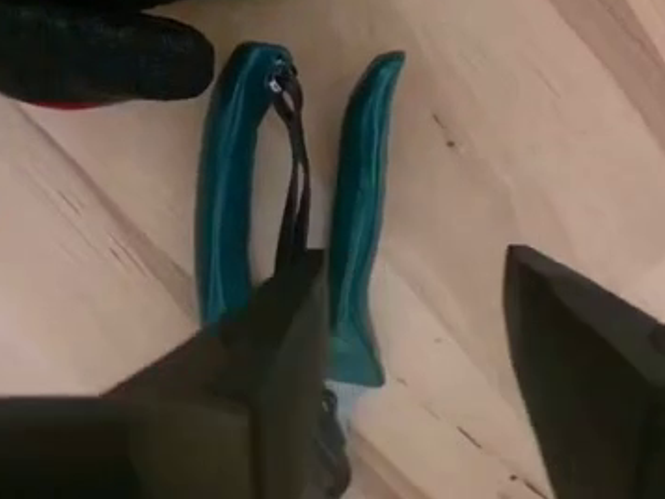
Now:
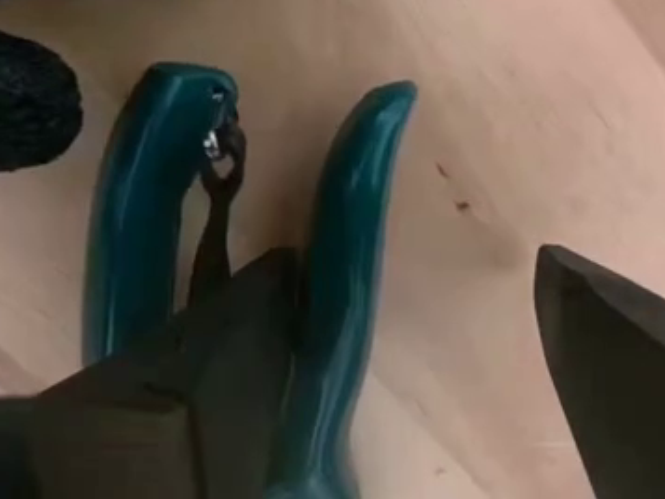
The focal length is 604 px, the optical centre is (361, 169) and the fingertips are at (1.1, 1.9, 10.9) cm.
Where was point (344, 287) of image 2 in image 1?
[358, 196]
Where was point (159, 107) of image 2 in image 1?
[245, 68]
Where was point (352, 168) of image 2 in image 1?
[364, 107]
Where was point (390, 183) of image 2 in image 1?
[388, 117]
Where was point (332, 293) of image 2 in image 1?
[351, 200]
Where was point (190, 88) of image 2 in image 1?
[263, 56]
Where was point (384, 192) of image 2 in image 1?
[384, 123]
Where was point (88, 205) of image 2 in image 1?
[201, 131]
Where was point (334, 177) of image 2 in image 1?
[353, 114]
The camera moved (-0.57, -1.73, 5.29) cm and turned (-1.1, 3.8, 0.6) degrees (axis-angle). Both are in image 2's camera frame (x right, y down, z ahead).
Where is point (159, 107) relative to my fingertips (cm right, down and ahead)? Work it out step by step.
Match in image 1: (245, 68)
Lens distortion: small
Without the rotation = (245, 68) rotated by (1.1, -3.8, -0.6) degrees = (201, 56)
Parallax in y = 56 − 107 = -51 px
Pixels from centre = 56 − 169 = -113 px
Depth = (focal length × move down − pixels from centre × move ahead) ÷ parallax = (604 × (-1.73) − (-113) × 5.29) ÷ (-51) = (-1044.92 − (-597.77)) ÷ (-51) = -447.15 ÷ (-51) = 8.8 cm
Right of the camera = (x − centre x) × depth ÷ focal length = (159 − 361) × 8.8 ÷ 604 = -2.9 cm
Down from the camera = (y − centre y) × depth ÷ focal length = (107 − 169) × 8.8 ÷ 604 = -0.9 cm
From the fingertips = (right, down, depth) − fingertips = (-2.9, -0.9, 8.8) − (1.1, 1.9, 10.9) = (-4.0, -2.8, -2.1) cm
Would the fingertips close on that exact spot? no
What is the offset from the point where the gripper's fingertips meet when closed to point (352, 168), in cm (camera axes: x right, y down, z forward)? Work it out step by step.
Match in image 1: (364, 107)
Lens distortion: small
Without the rotation = (364, 107) rotated by (1.1, -3.8, -0.6) degrees = (323, 95)
Parallax in y = 95 − 168 = -73 px
Pixels from centre = 95 − 169 = -74 px
Depth = (focal length × move down − pixels from centre × move ahead) ÷ parallax = (604 × (-1.73) − (-74) × 5.29) ÷ (-73) = (-1044.92 − (-391.46)) ÷ (-73) = -653.46 ÷ (-73) = 9.0 cm
Right of the camera = (x − centre x) × depth ÷ focal length = (352 − 361) × 9.0 ÷ 604 = -0.1 cm
Down from the camera = (y − centre y) × depth ÷ focal length = (168 − 169) × 9.0 ÷ 604 = 0.0 cm
From the fingertips = (right, down, depth) − fingertips = (-0.1, 0.0, 9.0) − (1.1, 1.9, 10.9) = (-1.2, -1.9, -1.9) cm
Would the fingertips close on that exact spot? no
